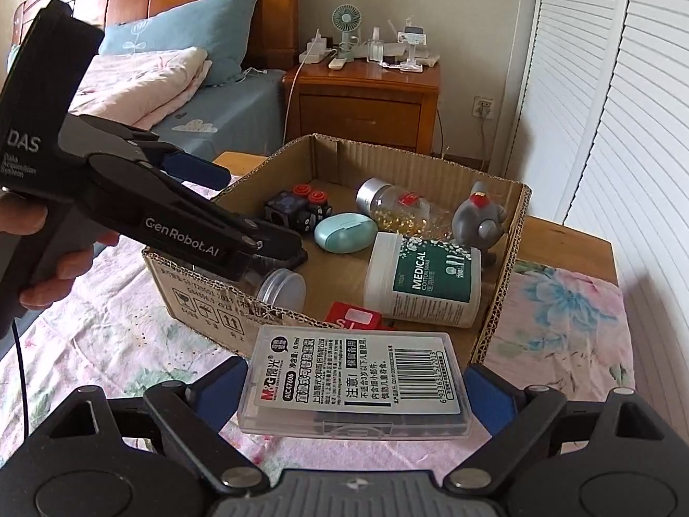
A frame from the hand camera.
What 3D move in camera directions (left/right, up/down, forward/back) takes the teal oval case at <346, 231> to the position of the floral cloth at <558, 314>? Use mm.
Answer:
right by 197, down by 76, back by 20
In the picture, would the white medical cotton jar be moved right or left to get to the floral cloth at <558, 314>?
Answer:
right
